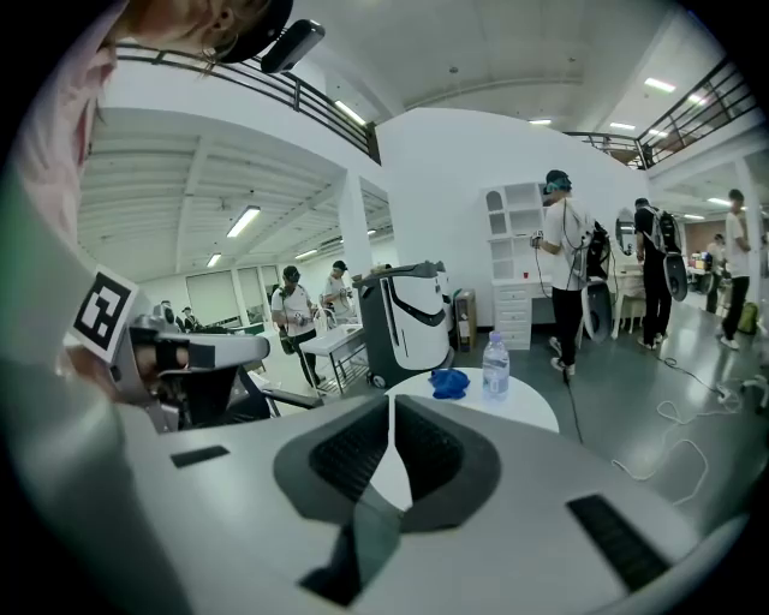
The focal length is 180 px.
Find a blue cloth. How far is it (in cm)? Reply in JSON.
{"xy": [452, 382], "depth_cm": 48.1}
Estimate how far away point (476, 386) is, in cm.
48.9
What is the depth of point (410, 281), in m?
1.288
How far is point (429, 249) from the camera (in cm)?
241.4
